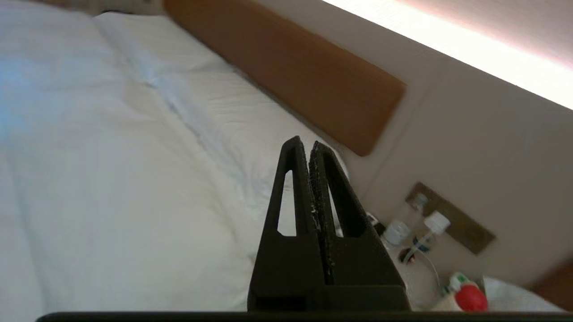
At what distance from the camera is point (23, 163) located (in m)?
0.726

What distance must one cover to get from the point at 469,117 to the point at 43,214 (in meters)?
1.108

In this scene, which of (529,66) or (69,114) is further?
(69,114)

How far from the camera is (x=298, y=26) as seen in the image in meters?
1.165

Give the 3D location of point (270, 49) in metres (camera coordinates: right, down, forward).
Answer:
(-0.077, -0.509, 1.299)

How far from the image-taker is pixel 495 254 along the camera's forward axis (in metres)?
0.872

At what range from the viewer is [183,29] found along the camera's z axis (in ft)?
5.896

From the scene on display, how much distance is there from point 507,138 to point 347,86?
52.2 centimetres

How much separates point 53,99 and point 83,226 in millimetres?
608

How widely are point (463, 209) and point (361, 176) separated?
0.365 meters

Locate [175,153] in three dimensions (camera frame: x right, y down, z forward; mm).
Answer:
(-362, -29, 926)

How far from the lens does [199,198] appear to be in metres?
0.794

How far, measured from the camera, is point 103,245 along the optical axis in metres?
0.606

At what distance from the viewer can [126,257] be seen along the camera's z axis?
598mm

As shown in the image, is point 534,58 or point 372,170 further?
point 372,170

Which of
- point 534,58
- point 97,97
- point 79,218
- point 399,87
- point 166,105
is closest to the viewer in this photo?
point 79,218

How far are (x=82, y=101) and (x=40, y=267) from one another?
0.668 metres

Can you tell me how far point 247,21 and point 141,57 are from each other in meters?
0.554

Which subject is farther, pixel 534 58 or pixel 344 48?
pixel 344 48

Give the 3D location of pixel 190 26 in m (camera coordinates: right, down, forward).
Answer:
(-0.587, -0.818, 1.722)

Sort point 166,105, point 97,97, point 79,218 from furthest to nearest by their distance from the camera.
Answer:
point 166,105
point 97,97
point 79,218

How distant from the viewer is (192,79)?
1.313m

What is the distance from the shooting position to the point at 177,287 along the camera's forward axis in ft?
1.892
